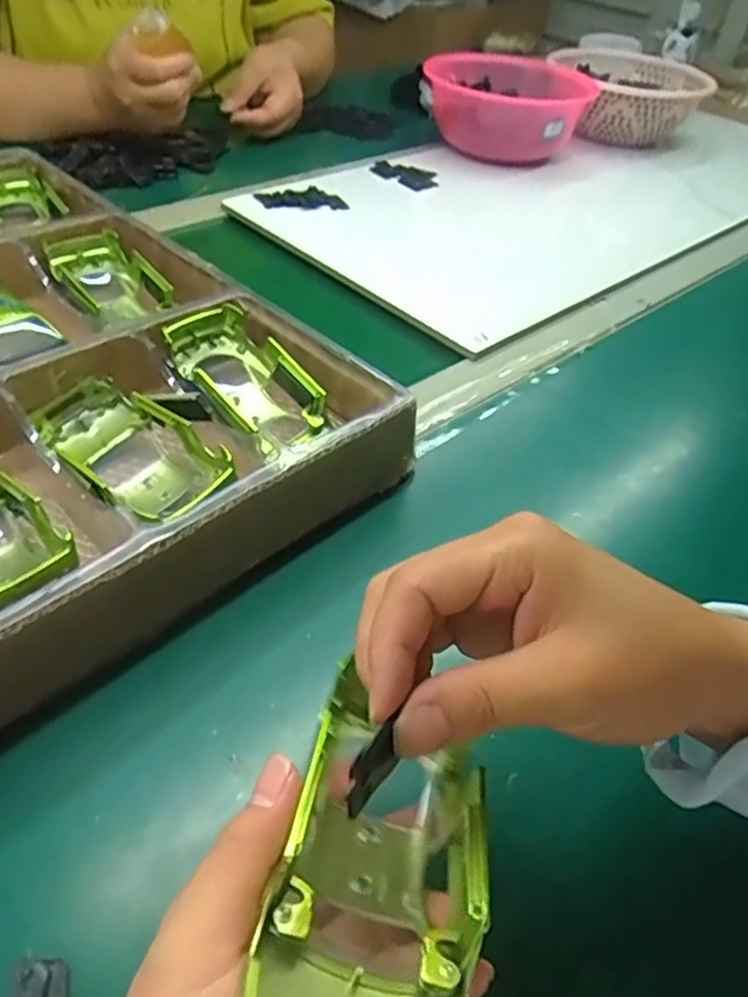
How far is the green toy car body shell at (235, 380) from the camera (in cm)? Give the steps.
Edge pixels: (185, 315), (311, 438)
Physical span: about 10.6 cm
Span in pixels = sqrt((311 - 185)^2 + (438 - 315)^2) = 176 px
Focal length: about 690 px
Depth = focal length * physical span / span in pixels = 690 * 10.6 / 176 = 41.6 cm
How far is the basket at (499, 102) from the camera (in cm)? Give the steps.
Edge pixels: (423, 77), (599, 94)
Physical span: about 21.2 cm
Span in pixels = sqrt((599 - 423)^2 + (94 - 77)^2) = 177 px
Depth = focal length * physical span / span in pixels = 690 * 21.2 / 177 = 82.6 cm
